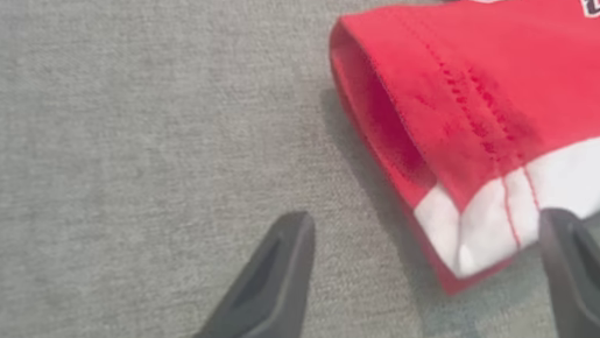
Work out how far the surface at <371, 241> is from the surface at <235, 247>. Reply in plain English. Straight line: 32 millimetres.
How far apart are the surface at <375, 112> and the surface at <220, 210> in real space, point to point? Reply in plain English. Close to 44 millimetres.
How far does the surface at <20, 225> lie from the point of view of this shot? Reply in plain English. Roughly 140 millimetres from the viewpoint.
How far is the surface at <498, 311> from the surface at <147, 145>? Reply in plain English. Best guess: 96 millimetres.
